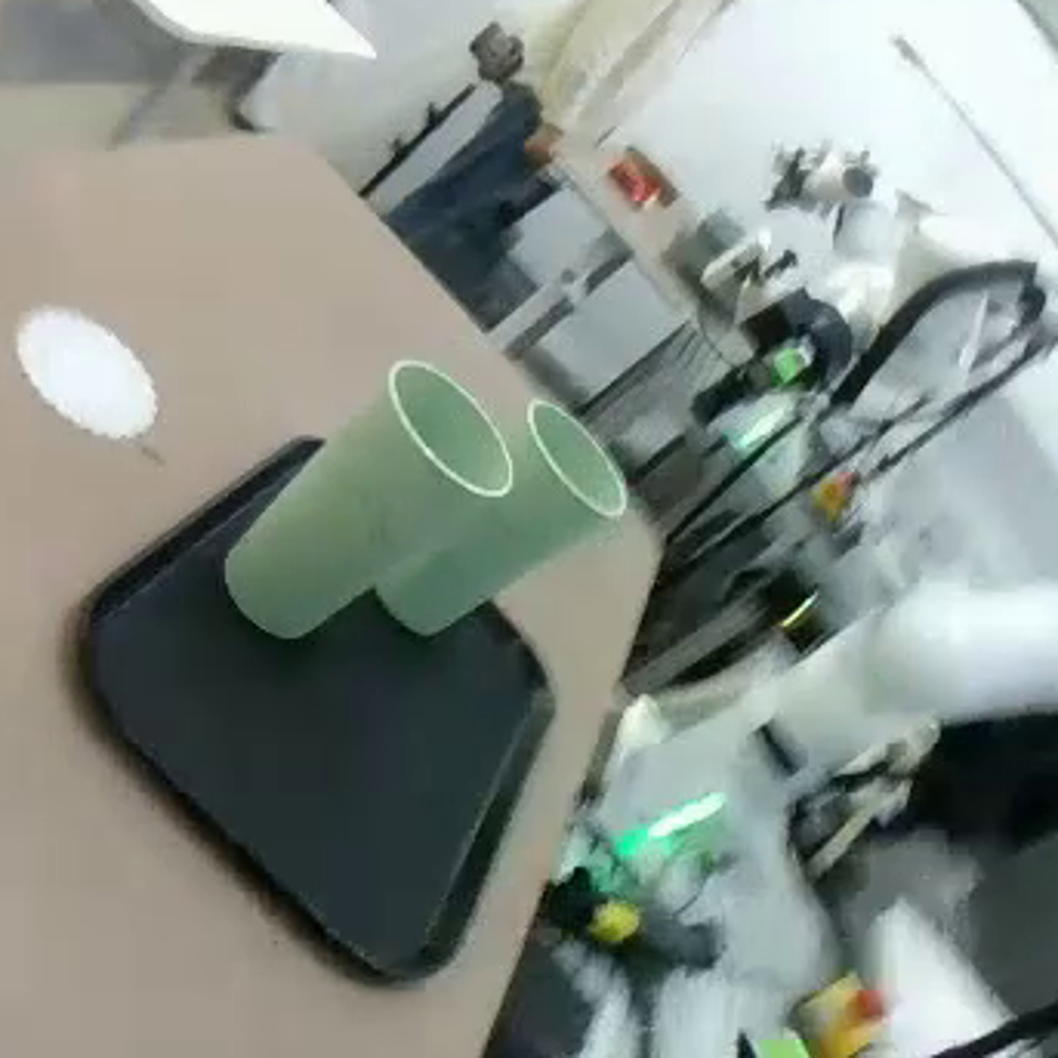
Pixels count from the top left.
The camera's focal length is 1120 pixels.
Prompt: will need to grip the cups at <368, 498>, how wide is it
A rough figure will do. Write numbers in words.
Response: Seven centimetres

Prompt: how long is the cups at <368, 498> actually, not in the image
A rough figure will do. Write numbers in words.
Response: Sixteen centimetres

